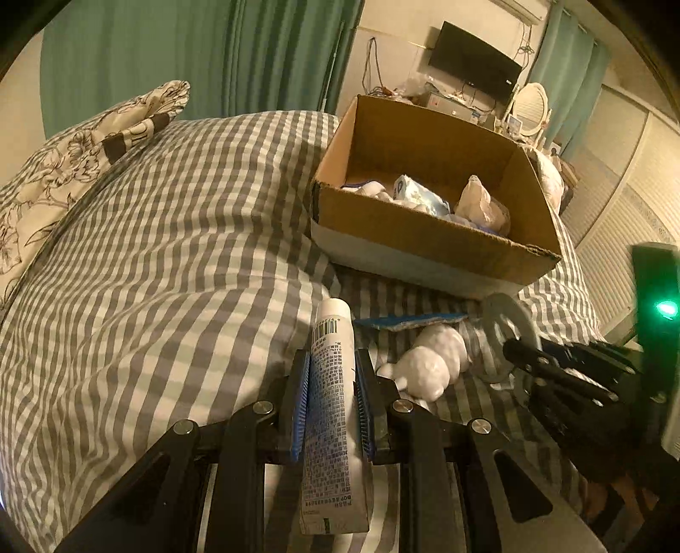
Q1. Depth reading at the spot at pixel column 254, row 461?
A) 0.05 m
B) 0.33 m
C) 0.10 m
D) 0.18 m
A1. A)

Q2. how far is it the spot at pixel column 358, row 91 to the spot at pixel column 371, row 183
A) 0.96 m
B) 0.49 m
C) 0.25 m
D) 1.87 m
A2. D)

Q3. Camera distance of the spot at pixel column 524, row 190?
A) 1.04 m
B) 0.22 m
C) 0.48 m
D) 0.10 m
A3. B)

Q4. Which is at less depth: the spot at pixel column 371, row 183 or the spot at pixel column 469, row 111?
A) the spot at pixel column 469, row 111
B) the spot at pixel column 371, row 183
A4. B)

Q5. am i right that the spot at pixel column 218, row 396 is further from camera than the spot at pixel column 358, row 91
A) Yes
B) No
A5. B)

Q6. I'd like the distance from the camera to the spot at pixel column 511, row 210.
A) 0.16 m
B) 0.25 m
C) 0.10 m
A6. B)

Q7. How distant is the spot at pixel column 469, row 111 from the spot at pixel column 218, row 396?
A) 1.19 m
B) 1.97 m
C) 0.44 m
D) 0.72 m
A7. B)

